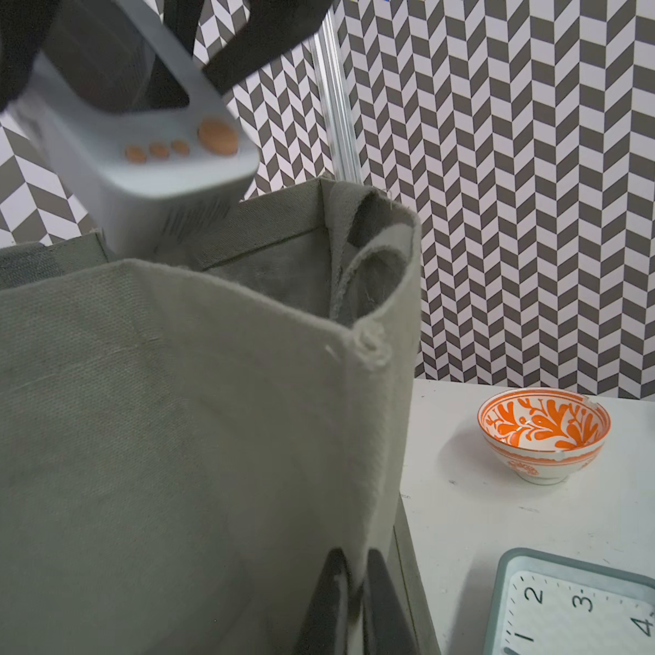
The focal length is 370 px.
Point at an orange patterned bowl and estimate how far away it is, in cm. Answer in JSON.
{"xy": [545, 428], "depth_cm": 38.7}
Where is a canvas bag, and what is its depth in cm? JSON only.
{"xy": [87, 458], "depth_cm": 13.1}
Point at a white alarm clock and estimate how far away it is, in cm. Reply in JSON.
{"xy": [567, 606], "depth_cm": 22.9}
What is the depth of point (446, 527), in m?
0.322
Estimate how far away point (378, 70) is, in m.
0.568
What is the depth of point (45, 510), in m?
0.130
